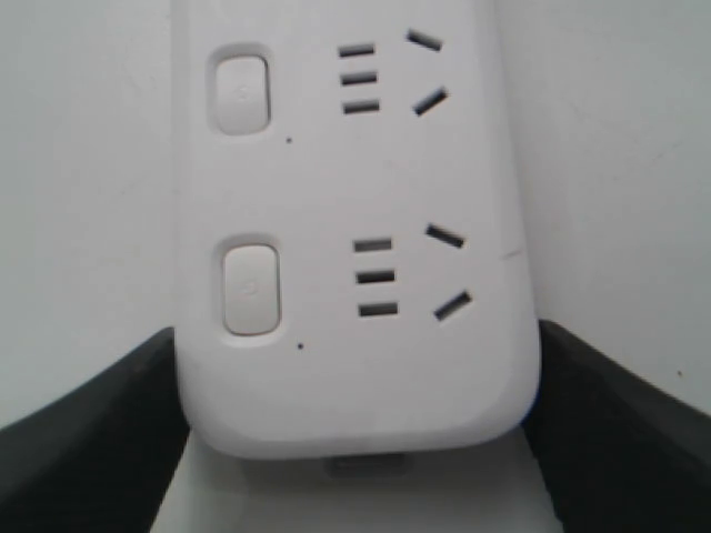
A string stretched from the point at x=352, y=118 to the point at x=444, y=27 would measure 2.7 centimeters.
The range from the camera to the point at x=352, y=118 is 10.9 centimeters.
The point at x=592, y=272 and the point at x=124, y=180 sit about 12.1 centimeters from each other.
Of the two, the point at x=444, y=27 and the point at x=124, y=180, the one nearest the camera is the point at x=444, y=27.
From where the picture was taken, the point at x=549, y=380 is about 10.8 centimeters away.
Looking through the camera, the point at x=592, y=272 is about 13.3 centimeters away.
